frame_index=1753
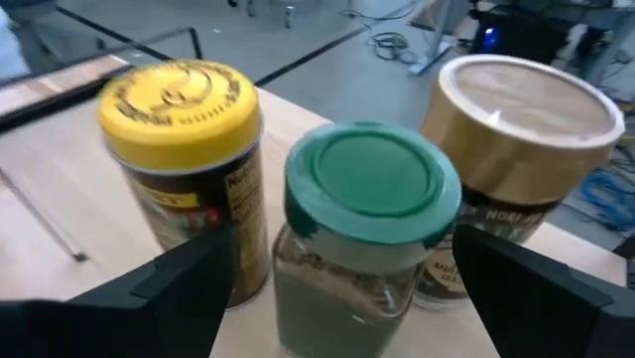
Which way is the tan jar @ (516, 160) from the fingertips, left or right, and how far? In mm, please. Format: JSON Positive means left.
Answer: {"left_mm": -48}
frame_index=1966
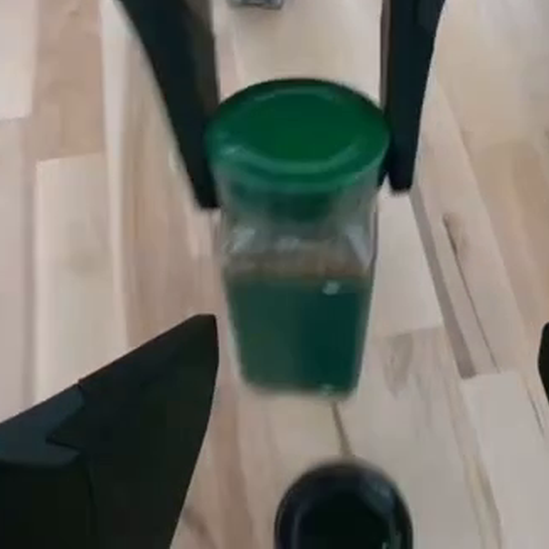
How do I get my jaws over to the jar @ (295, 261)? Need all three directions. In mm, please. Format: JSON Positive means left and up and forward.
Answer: {"left_mm": 19, "up_mm": 8, "forward_mm": 24}
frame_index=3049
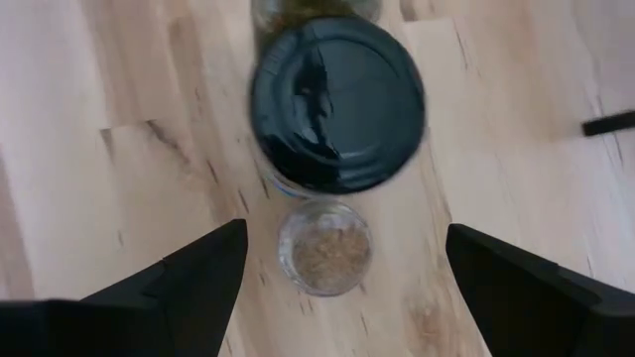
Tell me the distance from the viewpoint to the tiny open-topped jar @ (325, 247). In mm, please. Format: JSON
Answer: {"estimate_mm": 119}
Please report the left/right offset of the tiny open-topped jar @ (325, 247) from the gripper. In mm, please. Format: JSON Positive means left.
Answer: {"left_mm": 8}
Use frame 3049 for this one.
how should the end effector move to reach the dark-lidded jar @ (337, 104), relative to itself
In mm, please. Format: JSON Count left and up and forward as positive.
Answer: {"left_mm": 6, "up_mm": 46, "forward_mm": -19}
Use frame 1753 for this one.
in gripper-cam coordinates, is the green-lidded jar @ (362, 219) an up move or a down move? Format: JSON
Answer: {"estimate": "up"}
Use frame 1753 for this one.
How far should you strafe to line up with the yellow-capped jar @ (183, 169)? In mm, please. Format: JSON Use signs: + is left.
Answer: {"left_mm": 50}
